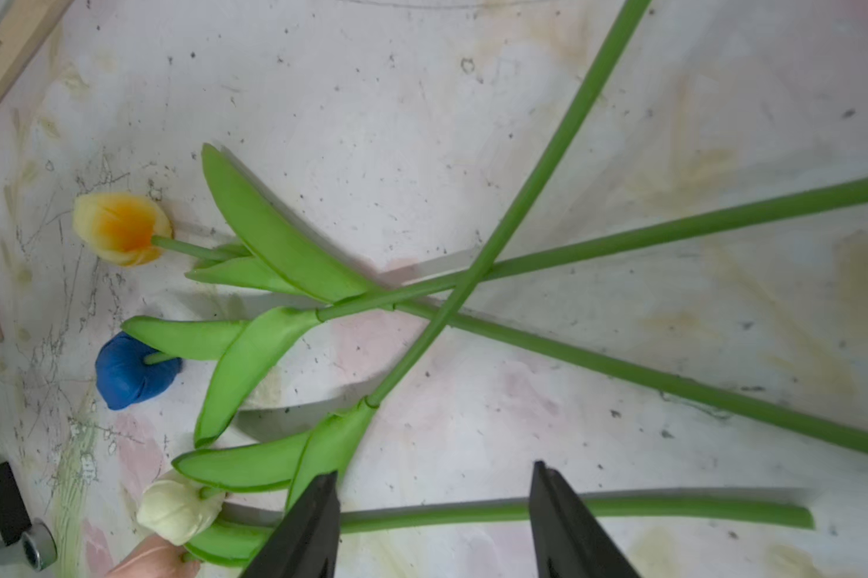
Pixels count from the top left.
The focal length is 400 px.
Q1. After a vertical cut through the gripper's center, which piece, left or right, should I keep to hold on to the cream tulip located at 178,503?
A1. left

Q2. If you're looking at the pink tulip located at 147,571 in the image and want to look at the flowers located at 293,266 next, which way do you shift your gaze, right or left?
A2. right

Q3. Listing the flowers located at 293,266 and the pink tulip located at 147,571 by position from left to right, someone accidentally reversed the order. Which ended up first, the flowers located at 293,266 or the pink tulip located at 147,571?
A3. the flowers

Q4. Cropping away the half of the image with the cream tulip located at 178,503, which half would be kept, right or left?
A4. right

